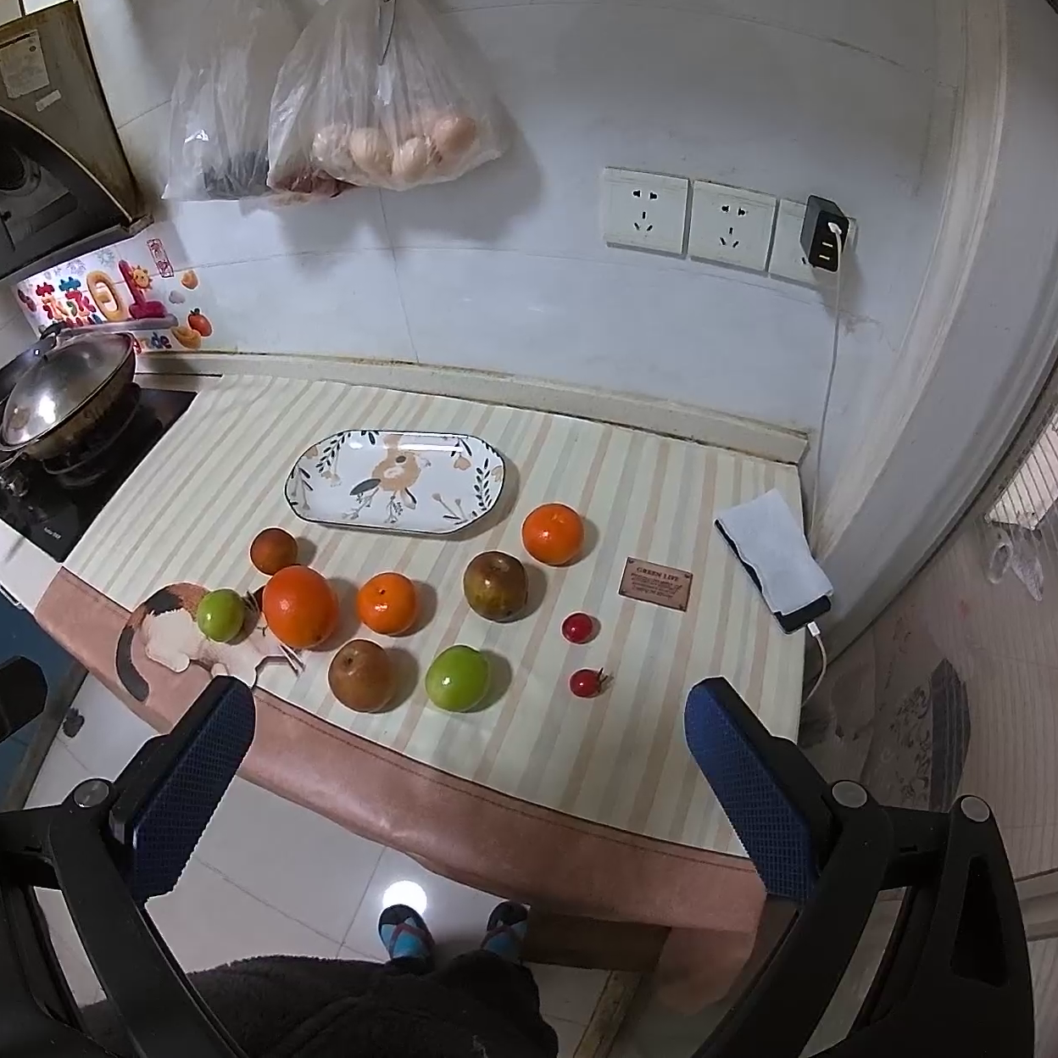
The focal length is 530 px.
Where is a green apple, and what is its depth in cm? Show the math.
Position in the image: (459, 673)
Edge pixels: (443, 708), (472, 649)
Size in the image = √((472 − 443)² + (708 − 649)²) = 66 px
True size ≈ 6.0 cm
Distance = focal length × true size ÷ size in the image = 530 × 6.0 ÷ 66 = 48.2 cm
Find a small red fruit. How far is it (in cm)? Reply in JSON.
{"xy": [577, 627], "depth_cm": 49.6}
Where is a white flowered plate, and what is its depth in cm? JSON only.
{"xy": [398, 481], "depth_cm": 65.8}
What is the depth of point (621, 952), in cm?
71.4
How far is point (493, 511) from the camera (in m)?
0.620
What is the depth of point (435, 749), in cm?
45.5
